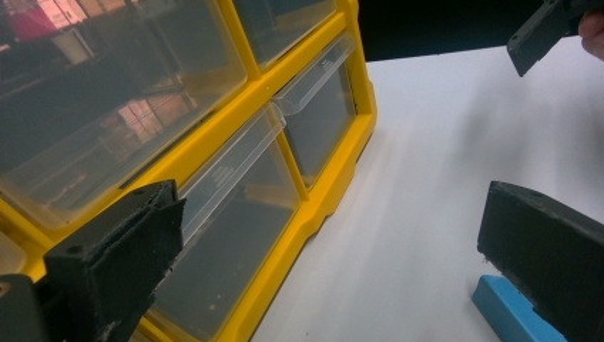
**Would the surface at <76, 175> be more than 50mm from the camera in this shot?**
yes

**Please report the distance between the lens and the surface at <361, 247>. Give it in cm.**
21.3

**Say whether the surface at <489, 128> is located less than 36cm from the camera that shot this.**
yes

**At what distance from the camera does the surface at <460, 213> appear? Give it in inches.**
8.3

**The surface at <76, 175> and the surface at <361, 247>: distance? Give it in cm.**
16.8

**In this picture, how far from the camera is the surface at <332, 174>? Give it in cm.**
24.6

